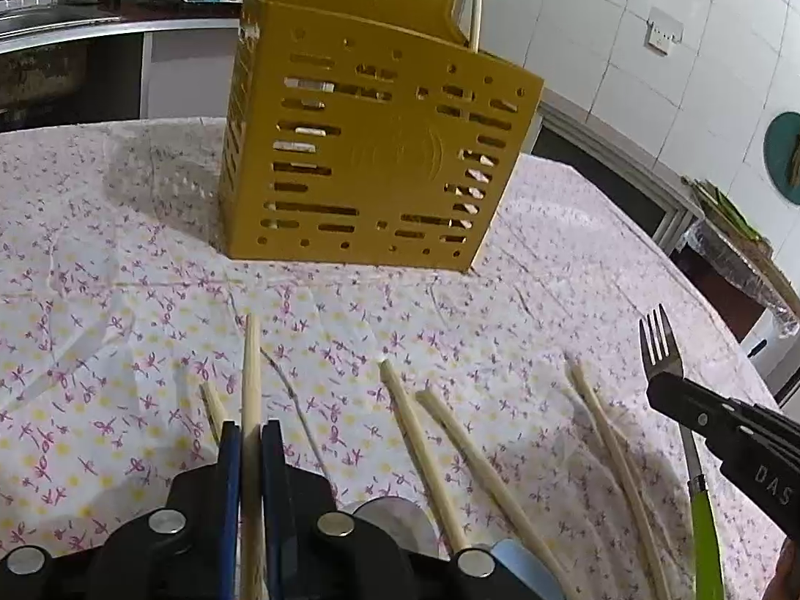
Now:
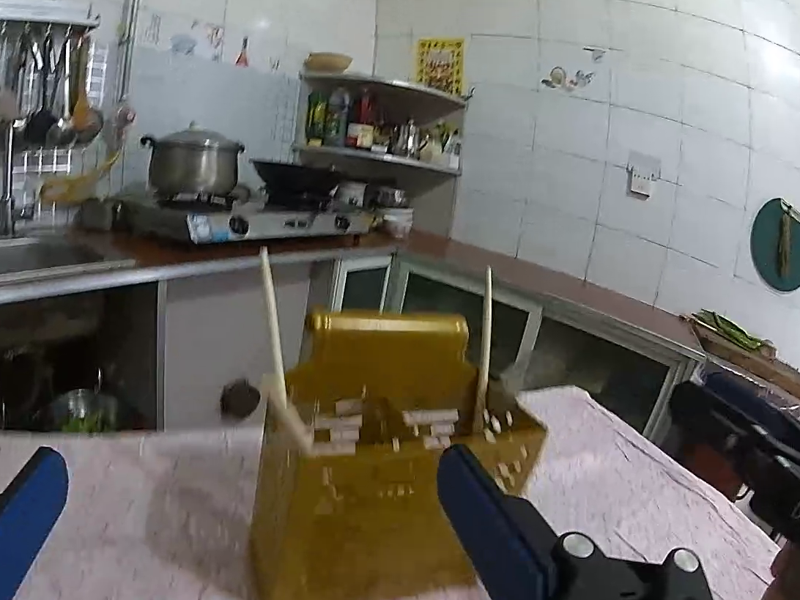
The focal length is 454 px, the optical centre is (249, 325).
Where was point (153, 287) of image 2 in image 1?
[138, 40]
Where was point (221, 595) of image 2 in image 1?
[180, 234]
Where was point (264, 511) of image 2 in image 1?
[231, 128]
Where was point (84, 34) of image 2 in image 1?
out of view
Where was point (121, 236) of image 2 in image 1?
[108, 6]
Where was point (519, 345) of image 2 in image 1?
hidden
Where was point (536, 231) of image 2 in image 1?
[545, 53]
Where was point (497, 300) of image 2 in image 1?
hidden
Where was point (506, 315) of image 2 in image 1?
hidden
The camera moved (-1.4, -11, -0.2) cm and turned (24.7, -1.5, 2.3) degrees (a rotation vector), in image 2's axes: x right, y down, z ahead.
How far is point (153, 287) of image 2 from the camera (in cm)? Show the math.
In image 1: (138, 40)
Lens distortion: too large to triangulate
Depth ~ 95.6 cm
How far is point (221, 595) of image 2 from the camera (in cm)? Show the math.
In image 1: (180, 234)
Lens distortion: too large to triangulate
Depth ~ 24.4 cm
